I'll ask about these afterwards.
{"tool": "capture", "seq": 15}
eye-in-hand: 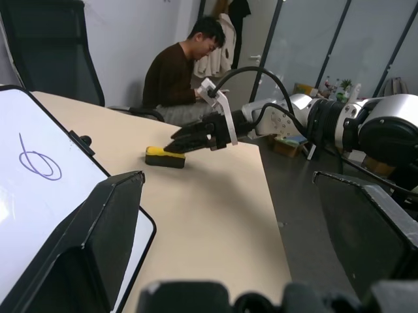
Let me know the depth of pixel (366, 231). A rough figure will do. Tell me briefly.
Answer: Maybe 0.07 metres.
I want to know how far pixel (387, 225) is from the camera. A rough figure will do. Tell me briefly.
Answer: 0.06 metres or so.
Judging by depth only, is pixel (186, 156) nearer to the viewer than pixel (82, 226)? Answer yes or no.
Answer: No
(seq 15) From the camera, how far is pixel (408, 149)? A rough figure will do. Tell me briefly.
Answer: Close to 0.28 metres.
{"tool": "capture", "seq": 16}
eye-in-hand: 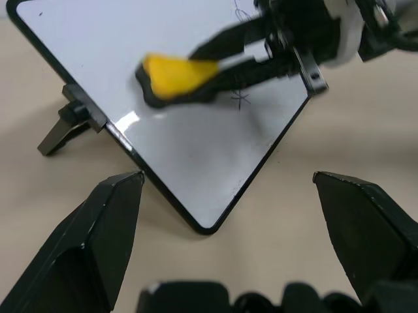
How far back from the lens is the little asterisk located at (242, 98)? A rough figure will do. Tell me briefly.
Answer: 0.23 metres, roughly.
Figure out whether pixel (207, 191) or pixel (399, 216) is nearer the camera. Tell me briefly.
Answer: Closer: pixel (399, 216)
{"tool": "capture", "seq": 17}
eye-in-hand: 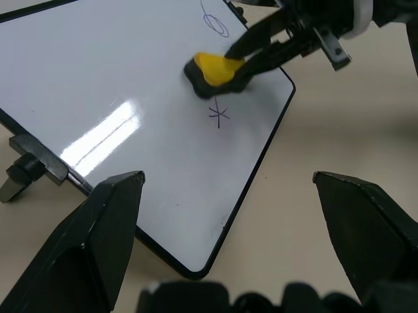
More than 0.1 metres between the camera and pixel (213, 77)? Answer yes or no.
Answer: Yes
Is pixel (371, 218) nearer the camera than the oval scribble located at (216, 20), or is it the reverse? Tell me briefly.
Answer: Pixel (371, 218), by the look of it.
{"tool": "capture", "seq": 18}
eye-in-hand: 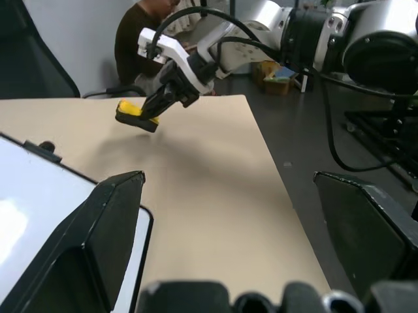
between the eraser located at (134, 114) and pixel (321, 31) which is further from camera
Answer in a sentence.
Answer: I'd go with the eraser located at (134, 114).
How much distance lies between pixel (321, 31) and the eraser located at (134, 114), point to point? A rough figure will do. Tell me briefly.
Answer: Best guess: 0.28 metres.
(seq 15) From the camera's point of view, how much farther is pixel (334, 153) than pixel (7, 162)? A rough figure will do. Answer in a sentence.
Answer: The gap is 0.19 metres.
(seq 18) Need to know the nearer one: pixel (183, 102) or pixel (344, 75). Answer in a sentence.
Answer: Pretty sure it's pixel (344, 75).
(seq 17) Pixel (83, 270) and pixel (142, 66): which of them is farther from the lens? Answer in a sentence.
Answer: That would be pixel (142, 66).
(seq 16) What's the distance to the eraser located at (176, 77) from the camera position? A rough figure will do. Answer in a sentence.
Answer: Its depth is about 0.19 metres.
